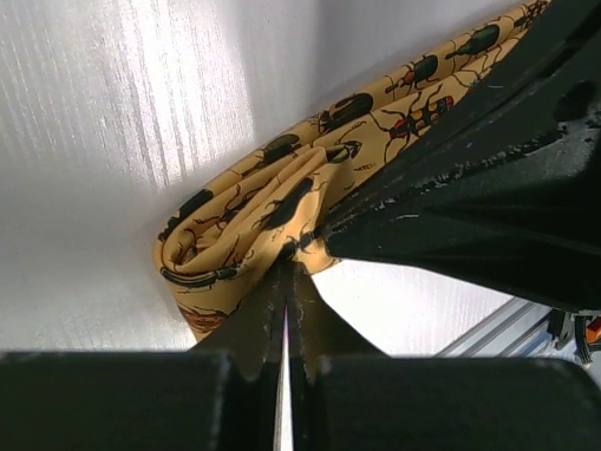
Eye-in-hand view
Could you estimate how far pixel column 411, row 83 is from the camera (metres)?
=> Approximately 0.175m
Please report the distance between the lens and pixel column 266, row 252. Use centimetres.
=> Approximately 14.5cm
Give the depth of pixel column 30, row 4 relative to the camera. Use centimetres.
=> Approximately 10.1cm
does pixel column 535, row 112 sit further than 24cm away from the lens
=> No
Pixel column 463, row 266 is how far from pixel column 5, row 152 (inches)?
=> Approximately 5.0in
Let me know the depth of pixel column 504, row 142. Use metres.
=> Approximately 0.112m
